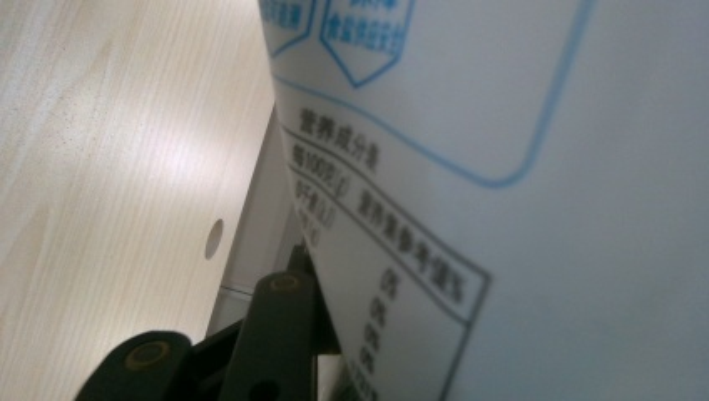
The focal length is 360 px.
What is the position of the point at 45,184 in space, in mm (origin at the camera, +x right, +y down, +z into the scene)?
(-139, -7, 162)

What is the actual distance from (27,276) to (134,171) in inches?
3.32

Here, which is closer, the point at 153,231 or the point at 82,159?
the point at 82,159

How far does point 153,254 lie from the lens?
11.05 inches

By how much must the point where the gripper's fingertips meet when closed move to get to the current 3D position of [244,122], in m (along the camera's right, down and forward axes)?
(-0.139, -0.099, 0.320)

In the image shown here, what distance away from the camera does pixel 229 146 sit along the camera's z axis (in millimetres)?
399

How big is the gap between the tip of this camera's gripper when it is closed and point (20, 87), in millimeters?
149

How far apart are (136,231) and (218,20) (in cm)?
18.0

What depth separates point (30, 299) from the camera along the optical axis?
17.0 centimetres

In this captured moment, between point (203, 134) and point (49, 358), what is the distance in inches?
7.69

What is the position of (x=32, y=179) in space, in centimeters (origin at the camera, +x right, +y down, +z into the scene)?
(-13.8, -0.9, 15.5)

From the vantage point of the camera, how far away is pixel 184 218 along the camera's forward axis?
0.32 meters

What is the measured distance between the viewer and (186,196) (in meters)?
0.32

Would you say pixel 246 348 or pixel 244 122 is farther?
pixel 244 122

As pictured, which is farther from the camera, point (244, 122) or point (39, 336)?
point (244, 122)

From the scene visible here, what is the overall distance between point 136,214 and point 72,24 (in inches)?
4.87

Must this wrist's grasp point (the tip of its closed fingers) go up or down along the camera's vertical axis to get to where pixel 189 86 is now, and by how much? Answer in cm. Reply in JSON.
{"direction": "up", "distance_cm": 9.4}

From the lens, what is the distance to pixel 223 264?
485 millimetres

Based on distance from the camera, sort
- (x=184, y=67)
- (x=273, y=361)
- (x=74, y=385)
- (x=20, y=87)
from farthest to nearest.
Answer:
(x=184, y=67), (x=74, y=385), (x=20, y=87), (x=273, y=361)

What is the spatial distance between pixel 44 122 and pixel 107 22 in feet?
0.20

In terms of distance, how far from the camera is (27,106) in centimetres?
14.5

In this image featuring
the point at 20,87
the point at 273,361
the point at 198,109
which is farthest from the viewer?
the point at 198,109

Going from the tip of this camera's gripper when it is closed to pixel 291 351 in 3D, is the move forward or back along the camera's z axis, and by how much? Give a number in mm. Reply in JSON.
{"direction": "back", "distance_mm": 49}

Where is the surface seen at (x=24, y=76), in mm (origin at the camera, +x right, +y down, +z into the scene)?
(-128, -48, 141)

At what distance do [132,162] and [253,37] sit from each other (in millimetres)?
225

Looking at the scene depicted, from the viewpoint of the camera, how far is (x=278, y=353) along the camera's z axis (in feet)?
0.21

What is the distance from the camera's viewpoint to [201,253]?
0.39m
